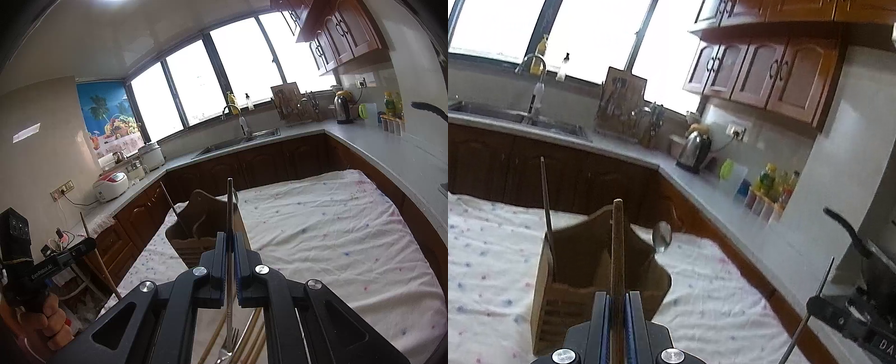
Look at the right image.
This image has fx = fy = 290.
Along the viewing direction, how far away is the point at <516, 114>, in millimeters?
Looks like 1463 mm.
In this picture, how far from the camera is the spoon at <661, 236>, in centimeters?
36.8 cm from the camera.
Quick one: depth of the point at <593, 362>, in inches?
Looks like 2.7 in.
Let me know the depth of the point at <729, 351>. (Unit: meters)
About 0.431 m from the camera.
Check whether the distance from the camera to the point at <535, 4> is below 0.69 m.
No.
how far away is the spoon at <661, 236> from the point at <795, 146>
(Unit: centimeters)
My estimate is 128.7 cm.
